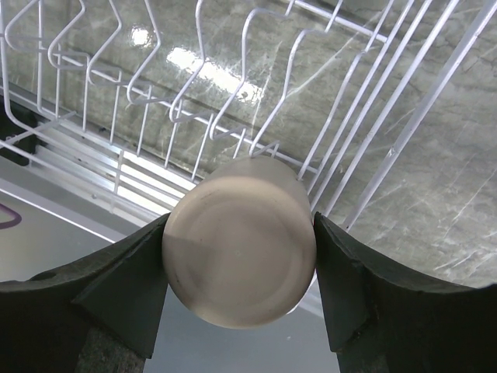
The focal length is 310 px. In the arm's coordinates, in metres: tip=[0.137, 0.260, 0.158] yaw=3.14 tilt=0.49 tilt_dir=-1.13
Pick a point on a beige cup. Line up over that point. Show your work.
Beige cup: at (238, 242)
Spot straight below the gripper: (243, 222)
Offset right in the picture ≈ 0.007 m
Offset up in the picture ≈ 0.010 m, after correcting for the viewing angle (in raw pixels, the point is below the landing spot)
Picture right, in the arm's axes = (cos(yaw), sin(yaw)) = (cos(3.14), sin(3.14)) = (-1.000, 0.002)
Picture up, in the arm's axes = (-sin(yaw), cos(yaw)) = (-0.002, -1.000)
Move = offset right · picture right + offset up · picture up = 0.007 · (-1.000, 0.002) + 0.010 · (-0.002, -1.000) = (-0.007, -0.010) m
Target = tip + move = (0.137, 0.260) + (-0.007, -0.010) = (0.130, 0.250) m
Distance to move = √((-0.007)² + (-0.010)²) = 0.012 m
Lined up already (within 0.02 m)? 0.012 < 0.02, so yes
